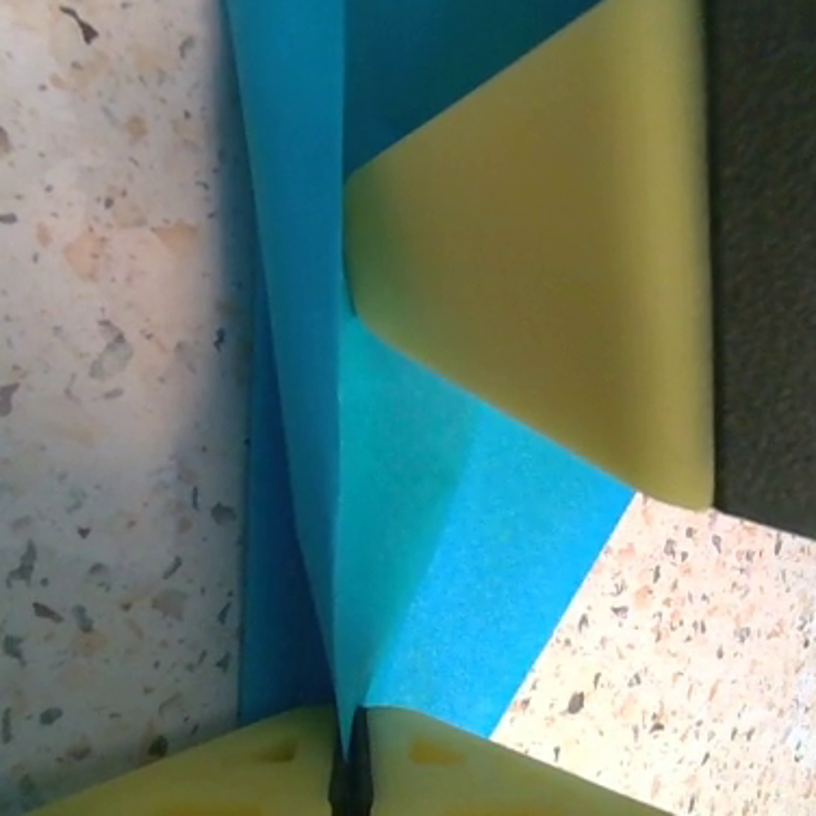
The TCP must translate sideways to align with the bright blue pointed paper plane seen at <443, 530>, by 0.01 m right.
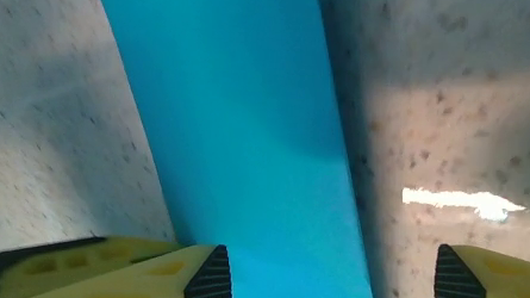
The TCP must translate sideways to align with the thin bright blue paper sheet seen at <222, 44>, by 0.03 m left.
